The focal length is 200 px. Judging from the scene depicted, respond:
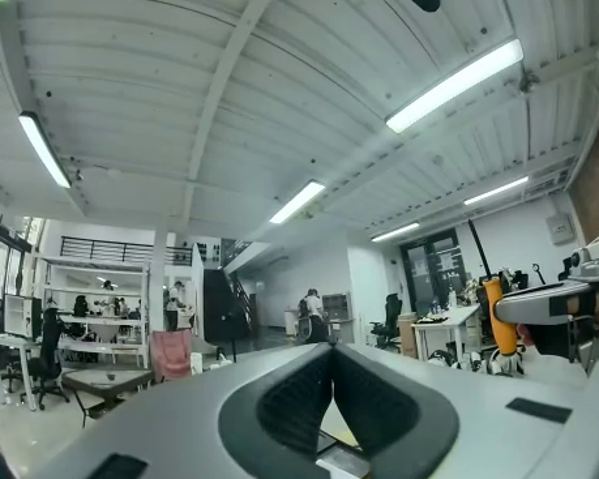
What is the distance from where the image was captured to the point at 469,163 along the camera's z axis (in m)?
2.330

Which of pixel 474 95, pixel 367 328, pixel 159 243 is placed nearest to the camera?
pixel 474 95

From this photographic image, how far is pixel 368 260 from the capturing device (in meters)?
4.562

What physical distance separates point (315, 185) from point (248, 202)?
154.4 centimetres

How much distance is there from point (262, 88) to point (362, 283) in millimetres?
4030

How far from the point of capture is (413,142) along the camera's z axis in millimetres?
2007

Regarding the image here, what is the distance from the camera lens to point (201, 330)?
465.5cm

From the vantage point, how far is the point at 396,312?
11.262 feet

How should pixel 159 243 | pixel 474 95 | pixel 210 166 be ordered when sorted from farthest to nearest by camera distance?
pixel 159 243, pixel 210 166, pixel 474 95

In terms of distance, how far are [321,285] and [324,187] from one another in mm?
3033

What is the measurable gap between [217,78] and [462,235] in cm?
573.0

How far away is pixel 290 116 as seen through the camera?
1795 mm

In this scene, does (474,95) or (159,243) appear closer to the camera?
(474,95)

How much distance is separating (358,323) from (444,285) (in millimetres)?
2553

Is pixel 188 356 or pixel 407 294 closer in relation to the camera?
pixel 188 356

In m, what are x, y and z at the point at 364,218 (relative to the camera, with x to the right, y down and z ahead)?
(1.469, -0.482, 4.307)

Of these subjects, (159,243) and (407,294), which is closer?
(159,243)

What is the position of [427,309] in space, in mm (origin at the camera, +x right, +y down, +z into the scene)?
(1867, 1056, 2453)

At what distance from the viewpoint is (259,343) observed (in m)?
4.315

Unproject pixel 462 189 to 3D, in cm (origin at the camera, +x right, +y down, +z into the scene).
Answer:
(312.0, -100.4, 301.4)

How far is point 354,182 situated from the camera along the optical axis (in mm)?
2766

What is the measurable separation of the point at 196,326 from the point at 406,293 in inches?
223.77

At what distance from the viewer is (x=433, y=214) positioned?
3970 millimetres
